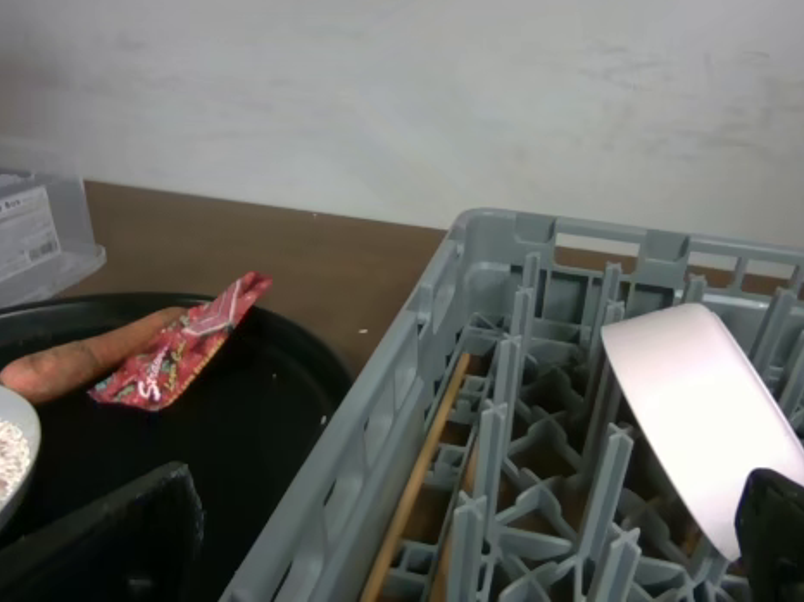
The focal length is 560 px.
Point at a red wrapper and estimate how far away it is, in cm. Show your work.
Pixel: (145, 385)
Edges: (121, 404), (269, 282)
Apparent size = √((269 - 121)² + (404 - 282)²) = 192 px
True size ≈ 12.7 cm
Distance = focal length · true size / apparent size = 560 · 12.7 / 192 = 37.0 cm
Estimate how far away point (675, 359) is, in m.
0.245
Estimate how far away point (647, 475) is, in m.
0.308
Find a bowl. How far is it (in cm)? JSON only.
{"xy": [713, 423], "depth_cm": 22.6}
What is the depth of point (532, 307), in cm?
39.6
